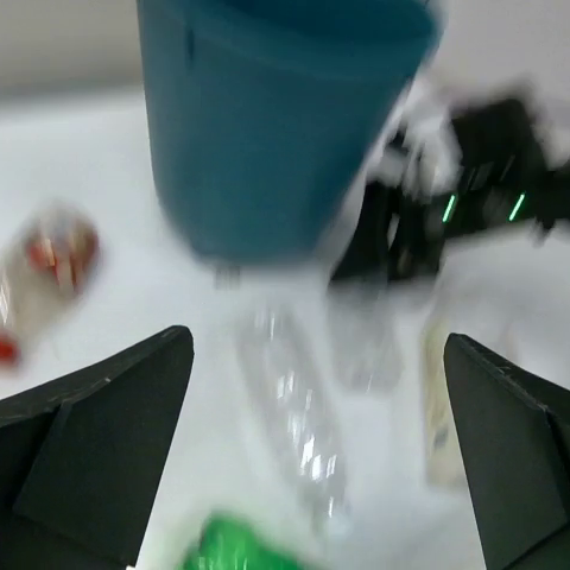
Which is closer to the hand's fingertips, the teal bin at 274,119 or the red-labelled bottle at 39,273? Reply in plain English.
Of the teal bin and the red-labelled bottle at 39,273, the fingers are closer to the teal bin.
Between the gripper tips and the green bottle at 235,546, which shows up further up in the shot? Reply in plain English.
In the shot, the gripper tips appear further up.
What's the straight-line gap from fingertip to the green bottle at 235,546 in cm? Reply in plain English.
The Euclidean distance from the gripper fingertips to the green bottle at 235,546 is 24.6 centimetres.
